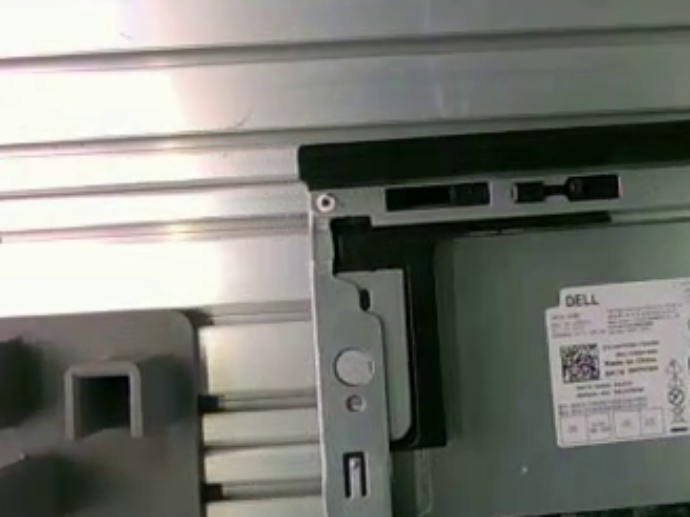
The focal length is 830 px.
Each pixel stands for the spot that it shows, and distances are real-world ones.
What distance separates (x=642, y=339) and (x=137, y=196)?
0.838 feet

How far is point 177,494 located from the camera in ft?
1.26

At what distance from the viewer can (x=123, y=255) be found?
397 millimetres

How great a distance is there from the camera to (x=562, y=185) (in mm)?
210

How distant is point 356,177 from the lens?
8.48 inches

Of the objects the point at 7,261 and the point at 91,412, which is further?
the point at 7,261

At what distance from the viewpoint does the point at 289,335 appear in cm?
38.7

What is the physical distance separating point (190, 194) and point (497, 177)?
21.2cm

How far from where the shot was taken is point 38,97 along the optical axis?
0.40m

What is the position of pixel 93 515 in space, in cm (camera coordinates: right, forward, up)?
(-11.0, 38.9, -11.4)

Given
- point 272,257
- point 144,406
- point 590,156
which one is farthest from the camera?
point 272,257

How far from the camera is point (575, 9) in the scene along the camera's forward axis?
376 millimetres

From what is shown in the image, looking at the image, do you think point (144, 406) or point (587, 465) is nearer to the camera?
point (587, 465)

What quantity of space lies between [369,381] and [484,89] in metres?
0.21

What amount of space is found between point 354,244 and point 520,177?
0.151ft

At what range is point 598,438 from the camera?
216 millimetres

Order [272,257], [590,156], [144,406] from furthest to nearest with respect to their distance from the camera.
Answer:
[272,257], [144,406], [590,156]

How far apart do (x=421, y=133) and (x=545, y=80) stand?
0.06 m

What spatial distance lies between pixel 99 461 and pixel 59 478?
0.75 inches

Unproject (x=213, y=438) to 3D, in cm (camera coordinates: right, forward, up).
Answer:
(-5.8, 39.0, -8.1)

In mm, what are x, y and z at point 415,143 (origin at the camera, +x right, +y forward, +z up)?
(19, 215, 30)

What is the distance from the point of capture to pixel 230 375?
39.0 centimetres

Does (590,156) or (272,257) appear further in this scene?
(272,257)
